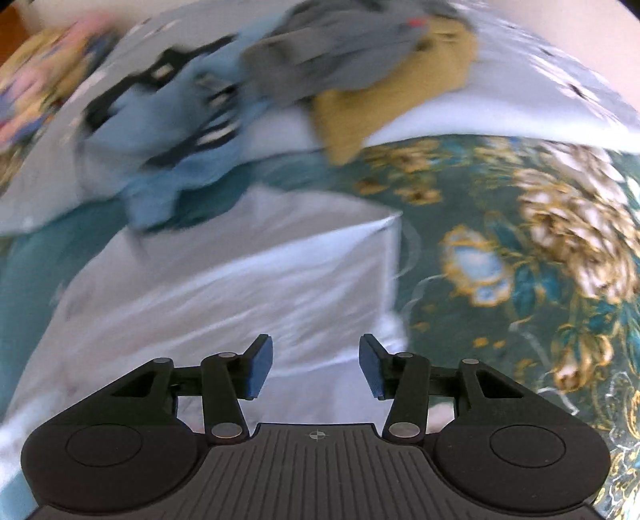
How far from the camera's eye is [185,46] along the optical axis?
0.476 metres

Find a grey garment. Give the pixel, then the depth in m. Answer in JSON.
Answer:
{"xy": [340, 52], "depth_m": 0.224}

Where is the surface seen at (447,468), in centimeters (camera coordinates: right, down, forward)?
(2.4, 3.6, 4.3)

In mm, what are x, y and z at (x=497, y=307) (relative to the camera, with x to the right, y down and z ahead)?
(166, 32, 238)

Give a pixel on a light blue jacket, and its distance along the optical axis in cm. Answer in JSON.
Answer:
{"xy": [172, 132], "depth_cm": 24.7}

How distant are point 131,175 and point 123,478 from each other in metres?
0.296

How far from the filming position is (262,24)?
1.281 ft

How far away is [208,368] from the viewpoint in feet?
0.278

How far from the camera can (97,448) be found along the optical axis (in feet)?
0.133

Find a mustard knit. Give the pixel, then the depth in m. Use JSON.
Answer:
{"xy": [396, 96], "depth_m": 0.258}

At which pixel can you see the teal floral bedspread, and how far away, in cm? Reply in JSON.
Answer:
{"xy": [520, 256], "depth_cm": 25.9}

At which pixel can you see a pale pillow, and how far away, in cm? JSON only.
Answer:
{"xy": [500, 92], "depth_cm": 32.2}

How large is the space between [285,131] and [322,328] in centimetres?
21.9

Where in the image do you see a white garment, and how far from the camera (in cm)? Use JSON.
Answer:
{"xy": [248, 288], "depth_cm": 24.8}

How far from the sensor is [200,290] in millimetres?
249

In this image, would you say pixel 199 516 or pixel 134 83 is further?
pixel 134 83

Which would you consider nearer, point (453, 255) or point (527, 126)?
point (453, 255)

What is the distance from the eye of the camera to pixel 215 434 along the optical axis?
54 millimetres

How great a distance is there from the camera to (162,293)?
25.3 cm

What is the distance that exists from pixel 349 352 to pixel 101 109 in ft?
1.633

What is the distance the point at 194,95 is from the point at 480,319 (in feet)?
1.259

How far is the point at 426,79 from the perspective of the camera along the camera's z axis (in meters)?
0.265

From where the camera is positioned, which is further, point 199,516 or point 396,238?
point 396,238
